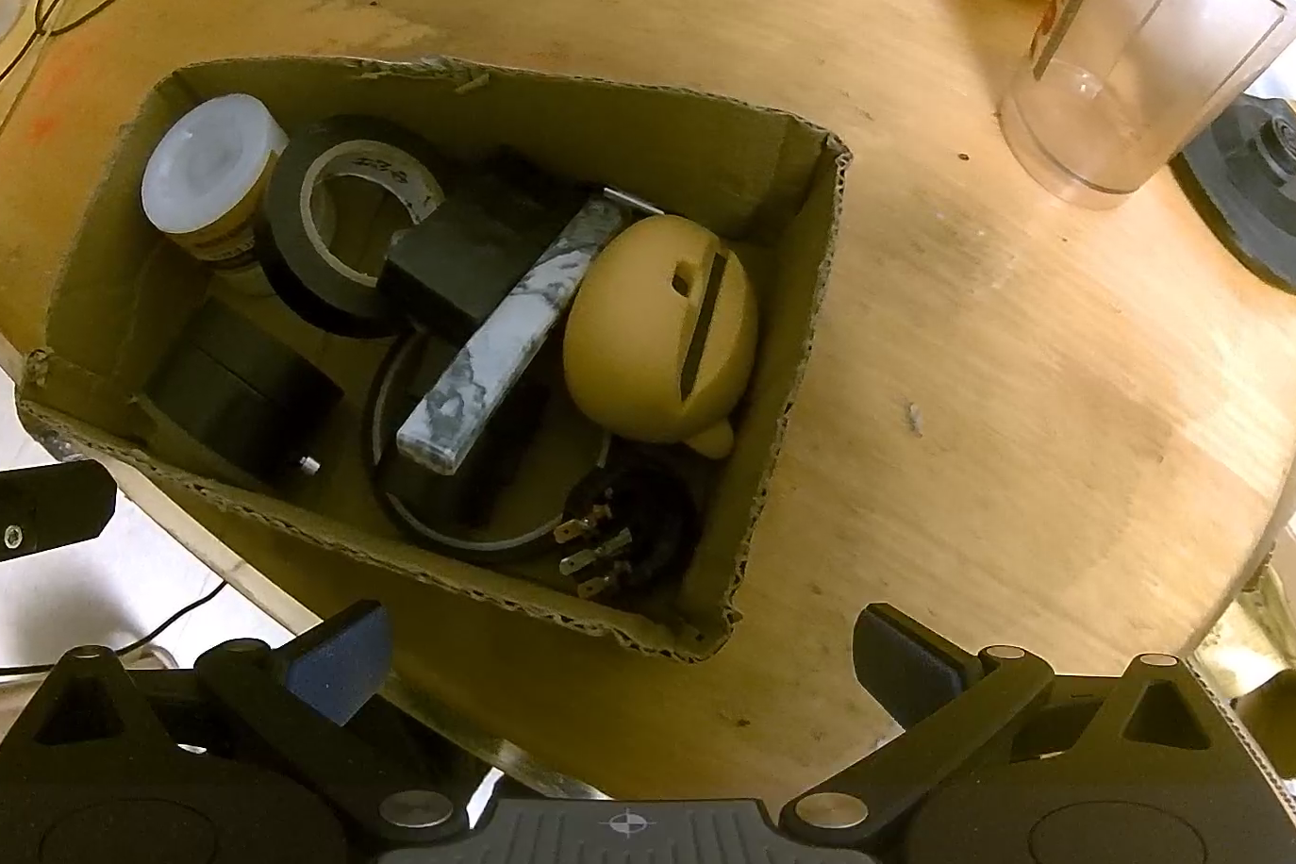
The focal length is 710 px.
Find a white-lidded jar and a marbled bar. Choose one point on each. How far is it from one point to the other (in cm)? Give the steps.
White-lidded jar: pixel (206, 162), depth ≈ 19.2 cm
Marbled bar: pixel (502, 346), depth ≈ 18.0 cm
Gap across the image ≈ 12.8 cm
Depth gap = 19.2 − 18.0 = 1.2 cm
Total distance = √(gap across the image² + depth gap²) = √(12.8² + 1.2²) = 12.9 cm
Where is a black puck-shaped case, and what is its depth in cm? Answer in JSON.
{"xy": [243, 395], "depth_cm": 18.2}
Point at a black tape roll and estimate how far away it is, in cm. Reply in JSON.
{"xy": [343, 224], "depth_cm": 22.9}
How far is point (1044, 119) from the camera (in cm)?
22.0
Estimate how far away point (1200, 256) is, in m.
0.235
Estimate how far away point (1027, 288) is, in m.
0.235
